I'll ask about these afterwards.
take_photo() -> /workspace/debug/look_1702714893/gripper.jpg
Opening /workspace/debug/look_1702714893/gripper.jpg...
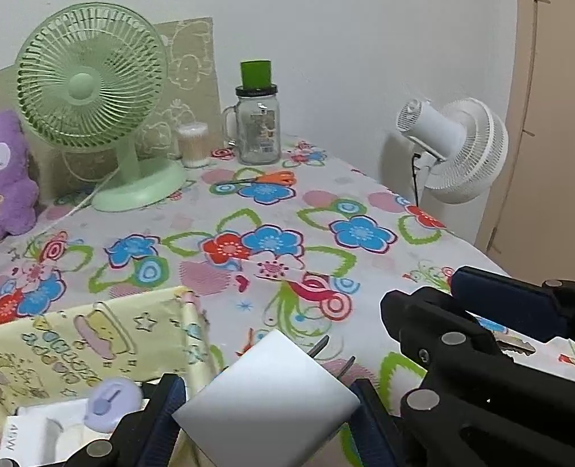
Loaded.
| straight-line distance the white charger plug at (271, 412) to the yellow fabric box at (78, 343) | 170 mm |
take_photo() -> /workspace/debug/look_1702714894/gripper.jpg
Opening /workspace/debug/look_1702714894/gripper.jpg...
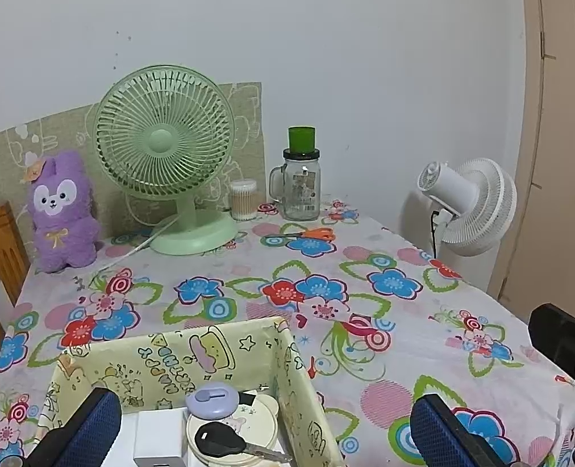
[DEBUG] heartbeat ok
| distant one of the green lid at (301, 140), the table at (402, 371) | The green lid |
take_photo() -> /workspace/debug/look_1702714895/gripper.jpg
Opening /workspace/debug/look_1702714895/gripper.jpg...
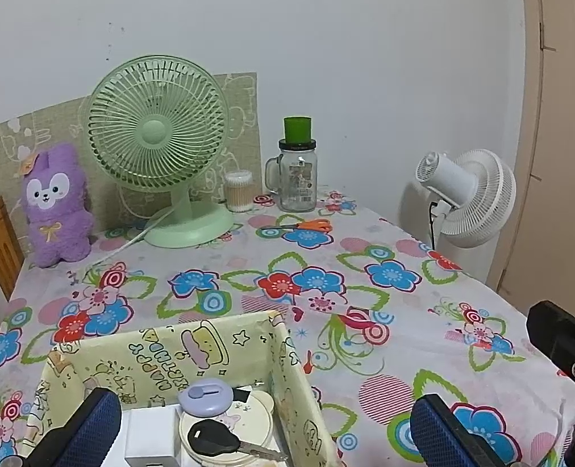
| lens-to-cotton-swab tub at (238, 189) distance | 697 mm |
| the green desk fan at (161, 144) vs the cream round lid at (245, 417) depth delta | 221 mm |
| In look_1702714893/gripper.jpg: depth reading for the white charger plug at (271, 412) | 90 mm |
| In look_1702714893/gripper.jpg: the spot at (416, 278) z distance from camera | 356 mm |
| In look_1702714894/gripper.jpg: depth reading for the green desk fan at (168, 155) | 475 mm |
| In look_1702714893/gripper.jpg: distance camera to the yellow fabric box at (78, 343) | 192 mm |
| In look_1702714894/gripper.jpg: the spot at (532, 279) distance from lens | 1160 mm |
